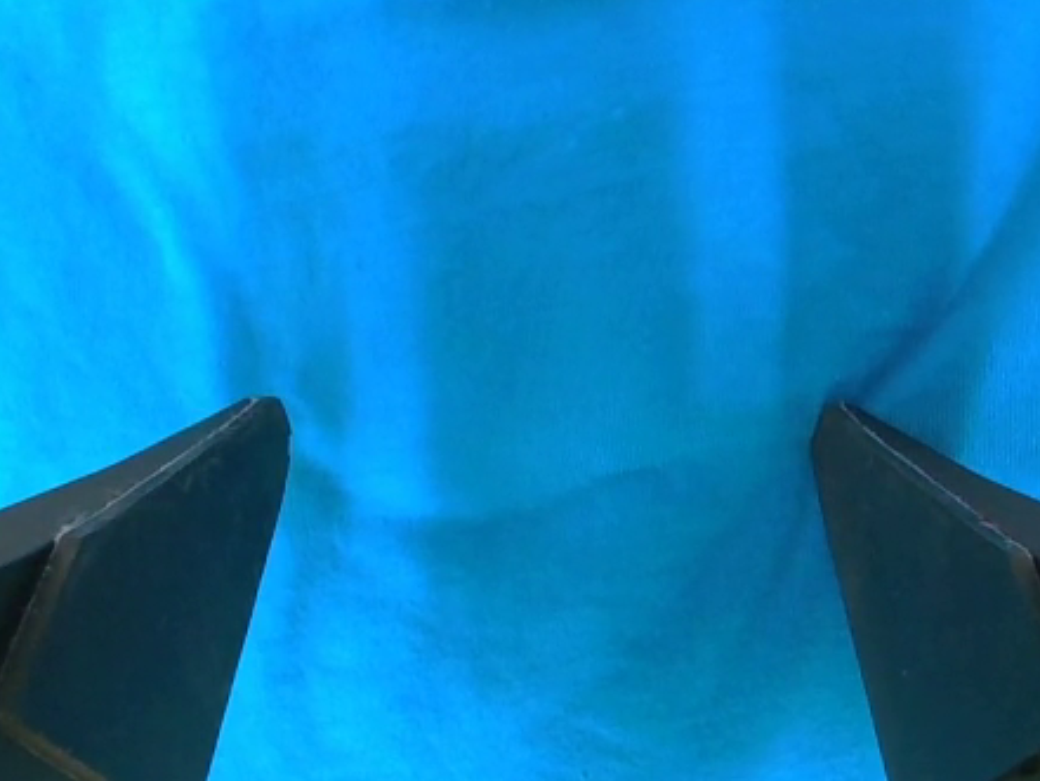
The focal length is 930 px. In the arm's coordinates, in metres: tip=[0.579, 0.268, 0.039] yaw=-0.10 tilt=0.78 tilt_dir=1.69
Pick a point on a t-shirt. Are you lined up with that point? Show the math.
T-shirt: at (550, 114)
Spot straight below the gripper: (549, 419)
Gap right in the image ≈ -0.001 m
Gap up in the image ≈ 0.049 m
Image right, in the arm's axes = (cos(yaw), sin(yaw)) = (cos(-0.10), sin(-0.10)) = (0.995, -0.100)
Image up, in the arm's axes = (-sin(yaw), cos(yaw)) = (0.100, 0.995)
Move = gap right × image right + gap up × image up = -0.001 × (0.995, -0.100) + 0.049 × (0.100, 0.995) = (0.004, 0.049) m
Goal = tip + move = (0.579, 0.268) + (0.004, 0.049) = (0.583, 0.317) m
Length of the move = √(0.004² + 0.049²) = 0.049 m
Lined up (within 0.02 m)? 0.049 ≥ 0.02, so no
